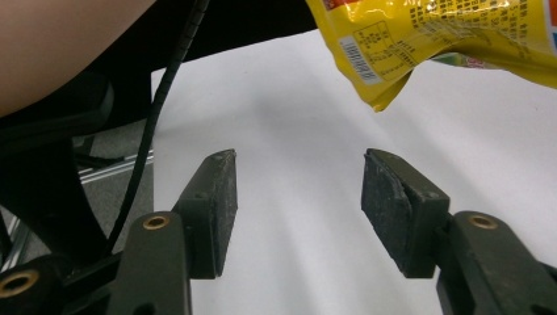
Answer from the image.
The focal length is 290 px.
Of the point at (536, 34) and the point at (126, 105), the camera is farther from the point at (126, 105).
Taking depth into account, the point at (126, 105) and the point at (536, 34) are 130.5 cm apart.
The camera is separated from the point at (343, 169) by 23.6 cm.
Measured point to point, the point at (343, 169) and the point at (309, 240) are 6.9 cm apart.
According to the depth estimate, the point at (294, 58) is 36.5 cm from the camera.
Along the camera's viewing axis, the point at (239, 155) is 26.3 cm out.
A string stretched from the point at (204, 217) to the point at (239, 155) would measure 19.1 cm.
